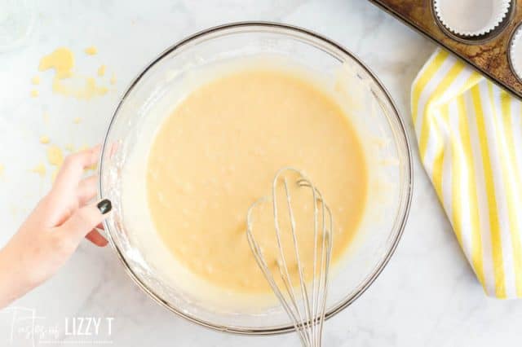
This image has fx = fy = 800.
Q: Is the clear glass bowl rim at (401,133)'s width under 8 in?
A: No.
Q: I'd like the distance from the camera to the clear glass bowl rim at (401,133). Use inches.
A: Approx. 26.3 in.
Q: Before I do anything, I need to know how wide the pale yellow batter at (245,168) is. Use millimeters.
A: Approx. 191 mm.
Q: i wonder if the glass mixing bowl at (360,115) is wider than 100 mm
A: Yes.
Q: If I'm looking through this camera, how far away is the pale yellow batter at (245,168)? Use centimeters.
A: Approx. 68.8 cm.
